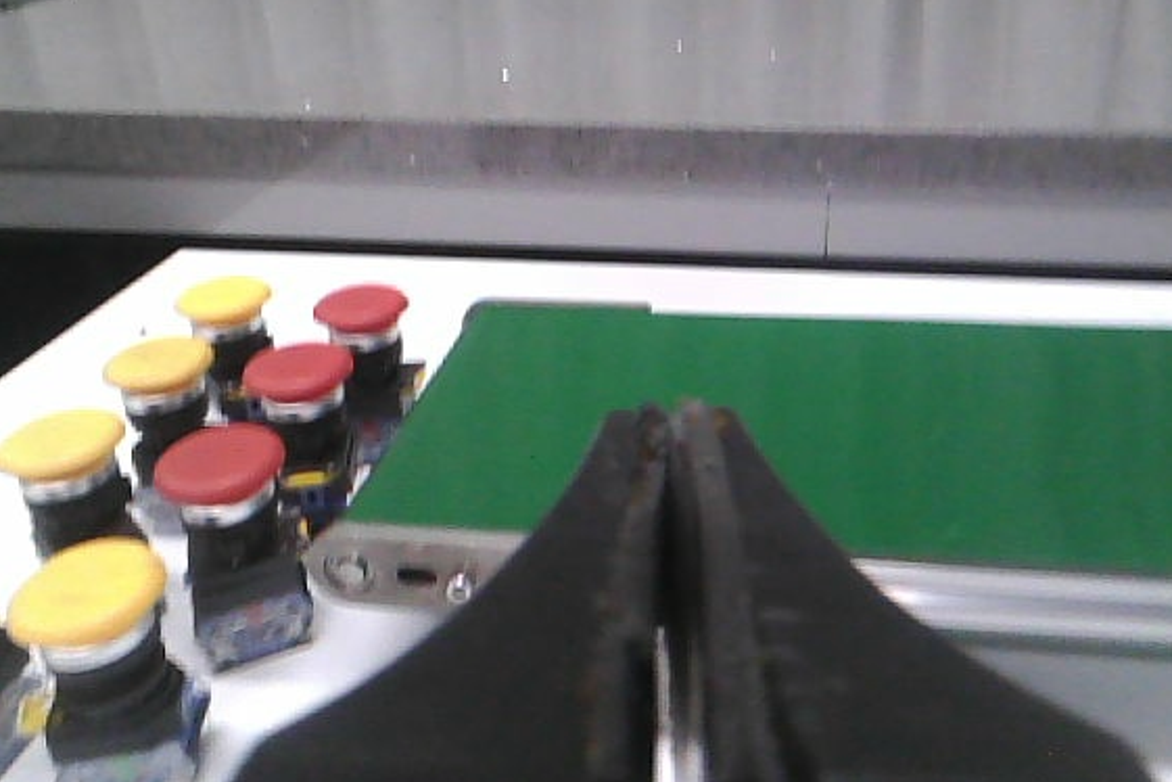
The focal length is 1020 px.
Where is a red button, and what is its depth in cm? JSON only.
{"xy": [226, 465], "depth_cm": 32.2}
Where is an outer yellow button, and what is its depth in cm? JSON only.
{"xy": [95, 590], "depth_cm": 27.0}
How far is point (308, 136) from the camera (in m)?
0.624
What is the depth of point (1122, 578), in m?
0.275
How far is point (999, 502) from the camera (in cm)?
30.6
